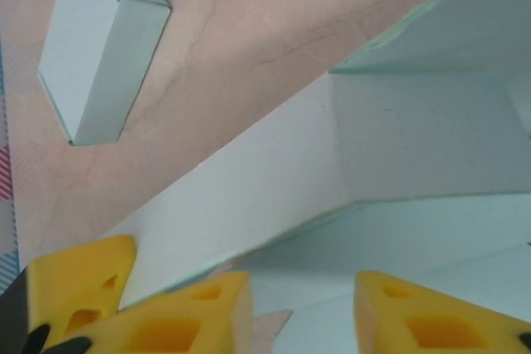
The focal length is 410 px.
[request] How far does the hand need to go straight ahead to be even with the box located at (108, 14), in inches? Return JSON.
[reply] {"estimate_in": 9.5}
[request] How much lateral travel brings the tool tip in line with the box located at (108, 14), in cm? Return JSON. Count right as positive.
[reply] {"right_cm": -13.9}
